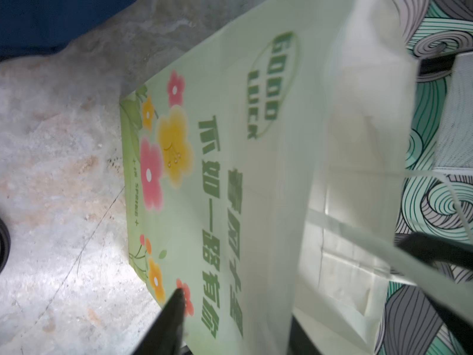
Aligning the claw with the bag located at (221,184) in the tool frame takes 0.1 cm left and 3.8 cm up.
The gripper's remaining advance to be level with the bag located at (221,184) is 3.6 cm.
